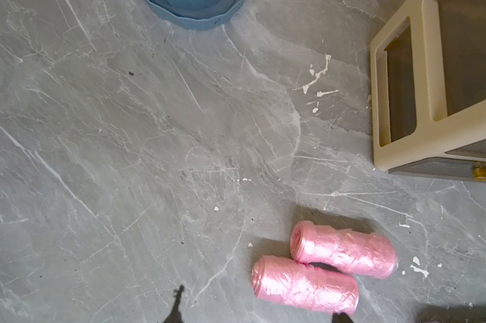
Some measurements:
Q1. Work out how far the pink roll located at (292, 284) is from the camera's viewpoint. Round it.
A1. approx. 10 inches

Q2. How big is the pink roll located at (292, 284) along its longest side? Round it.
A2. approx. 4 inches

